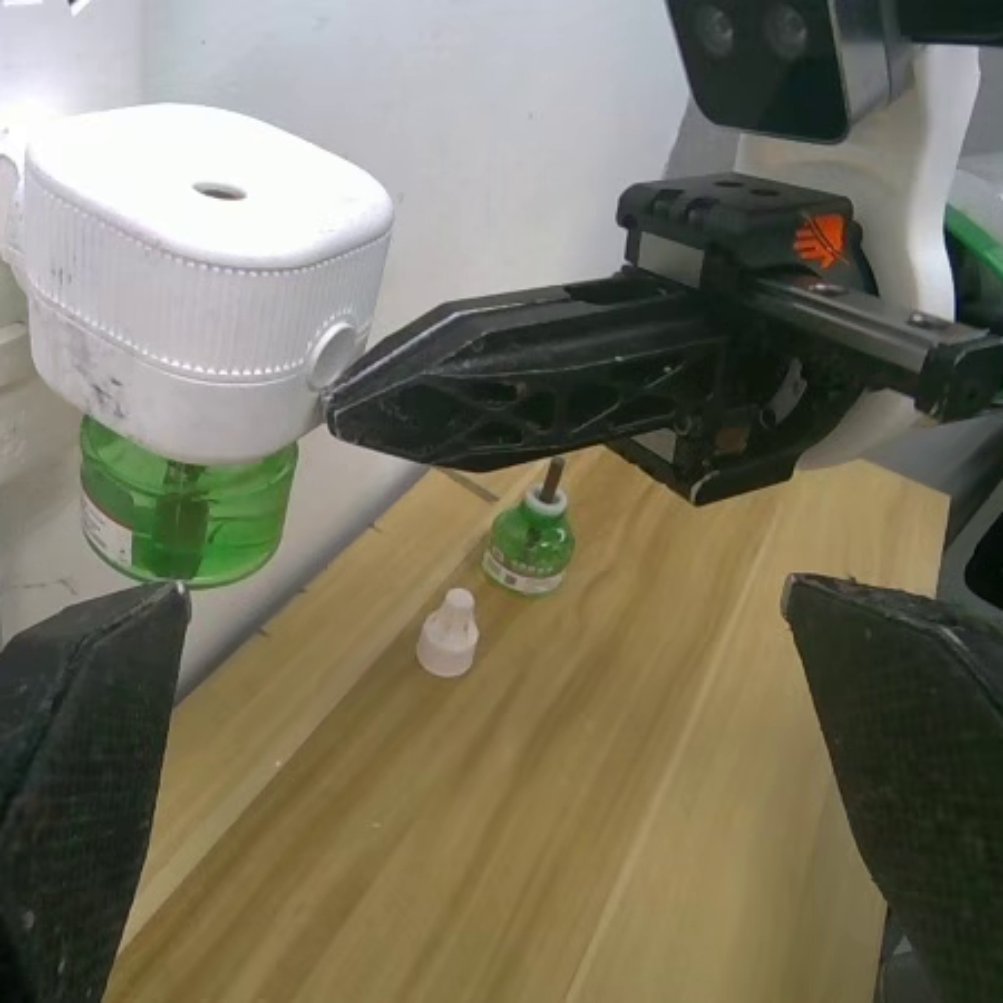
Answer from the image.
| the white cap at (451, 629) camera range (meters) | 0.40 |
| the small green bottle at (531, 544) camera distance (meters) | 0.45 |
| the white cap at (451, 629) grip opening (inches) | 1 |
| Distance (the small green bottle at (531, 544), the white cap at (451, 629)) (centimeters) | 7 |
